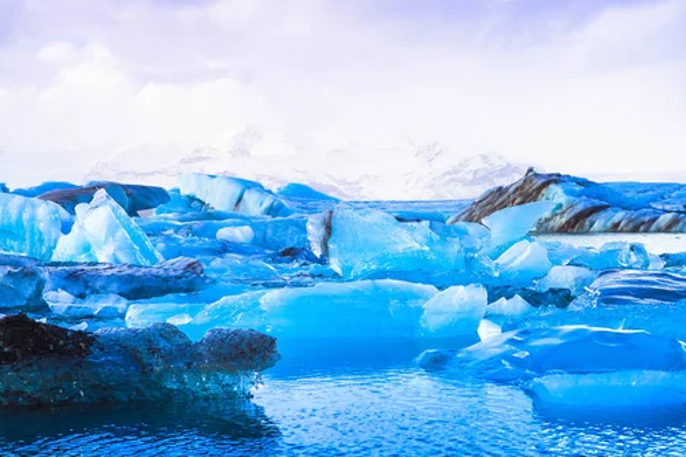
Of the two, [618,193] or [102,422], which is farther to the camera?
[618,193]

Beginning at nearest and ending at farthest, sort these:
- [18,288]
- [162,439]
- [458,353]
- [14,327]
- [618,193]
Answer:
[162,439], [14,327], [458,353], [18,288], [618,193]

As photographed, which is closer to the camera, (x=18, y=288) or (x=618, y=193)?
(x=18, y=288)

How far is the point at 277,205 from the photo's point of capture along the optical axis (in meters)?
22.0

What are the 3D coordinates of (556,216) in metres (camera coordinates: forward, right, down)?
(27.05, 6.73, -0.37)

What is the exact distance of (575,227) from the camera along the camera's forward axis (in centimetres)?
2692

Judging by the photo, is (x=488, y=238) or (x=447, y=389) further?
(x=488, y=238)

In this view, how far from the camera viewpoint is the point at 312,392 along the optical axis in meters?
3.85

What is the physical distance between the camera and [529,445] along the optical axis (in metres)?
2.89

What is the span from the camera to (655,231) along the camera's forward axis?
82.6 ft

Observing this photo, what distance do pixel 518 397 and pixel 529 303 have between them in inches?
133

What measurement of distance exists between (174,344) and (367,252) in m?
5.46

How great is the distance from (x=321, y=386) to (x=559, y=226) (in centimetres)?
2424

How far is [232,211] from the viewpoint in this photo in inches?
920

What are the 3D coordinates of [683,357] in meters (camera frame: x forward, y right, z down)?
(4.02, 1.59, 0.60)

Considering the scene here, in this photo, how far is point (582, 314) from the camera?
18.5ft

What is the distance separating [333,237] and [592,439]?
6.24 metres

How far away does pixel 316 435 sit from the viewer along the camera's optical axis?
3.04 meters

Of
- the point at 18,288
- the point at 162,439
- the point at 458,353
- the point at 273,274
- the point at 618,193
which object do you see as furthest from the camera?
the point at 618,193

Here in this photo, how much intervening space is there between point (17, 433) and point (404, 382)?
1.79 metres

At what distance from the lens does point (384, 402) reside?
361 cm

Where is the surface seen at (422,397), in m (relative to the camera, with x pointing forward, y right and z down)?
(3.72, 0.34, 0.74)

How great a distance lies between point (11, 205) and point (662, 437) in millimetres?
10111
